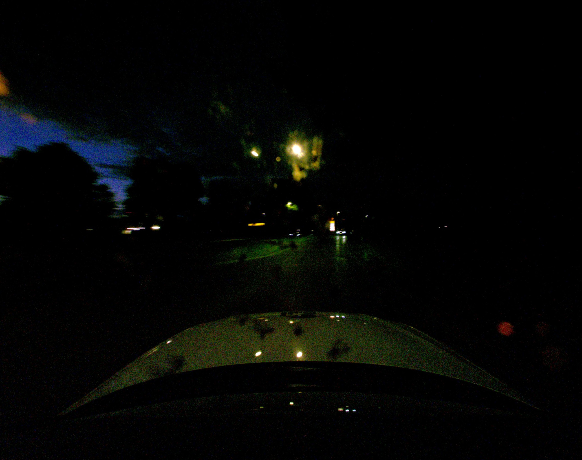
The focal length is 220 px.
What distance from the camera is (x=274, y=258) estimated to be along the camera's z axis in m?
10.8

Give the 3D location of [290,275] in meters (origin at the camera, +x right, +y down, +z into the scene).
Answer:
(-0.16, 1.47, 6.99)

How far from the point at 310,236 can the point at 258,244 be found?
13.4 meters

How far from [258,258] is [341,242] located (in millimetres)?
14367

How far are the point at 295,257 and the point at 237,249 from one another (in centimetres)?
300

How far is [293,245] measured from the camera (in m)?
18.1

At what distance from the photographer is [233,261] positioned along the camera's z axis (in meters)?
9.65

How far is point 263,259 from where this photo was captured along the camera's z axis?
10.2 m

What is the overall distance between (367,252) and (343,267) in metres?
2.41

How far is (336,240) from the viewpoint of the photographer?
2668cm

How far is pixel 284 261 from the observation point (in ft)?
32.4

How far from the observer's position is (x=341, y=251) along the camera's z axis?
14076 mm

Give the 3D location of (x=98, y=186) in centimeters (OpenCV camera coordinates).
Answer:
(-2356, -499, 2603)

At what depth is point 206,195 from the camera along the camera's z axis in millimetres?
41019

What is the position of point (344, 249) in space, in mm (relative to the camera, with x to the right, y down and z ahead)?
(3527, 1476, 15472)

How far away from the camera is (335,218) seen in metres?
76.6

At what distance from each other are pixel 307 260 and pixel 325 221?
6089 cm
